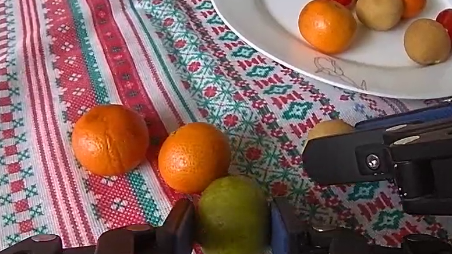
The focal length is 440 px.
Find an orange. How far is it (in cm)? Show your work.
Position in the image: (110, 137)
Edges: (71, 142), (149, 137)
Apparent size = sqrt((149 - 71)**2 + (142 - 137)**2) = 78 px
Real size ~ 3.3 cm
Depth = focal length * real size / apparent size = 440 * 3.3 / 78 = 18.6 cm
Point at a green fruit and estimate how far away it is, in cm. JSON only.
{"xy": [233, 213], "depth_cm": 14.1}
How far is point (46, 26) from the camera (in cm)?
25.8
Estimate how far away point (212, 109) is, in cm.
21.8
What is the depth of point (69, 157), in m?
0.19
